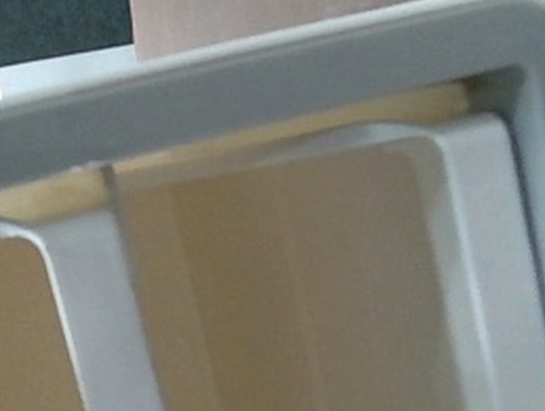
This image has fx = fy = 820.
Between point (409,205) and point (104,327), what's the distance (cm)? A rough figure will do. Number only.
7
Out of point (104,327) and point (388,365), which is closer in?
point (104,327)
I want the one farther from the camera, point (409,205) or point (205,129).
point (409,205)
Estimate depth: point (127,283). In cm, please. A rough figure will do. Number only.
11
please estimate depth for point (436,382)
In cm, please. A rough figure will do. Number only.
16
distance from camera to point (392,106) (cm)? A rough figure will do. Number only.
14
what is distance between point (205,129) and point (388,365)
In cm, please. A rough figure will do. Number only.
9
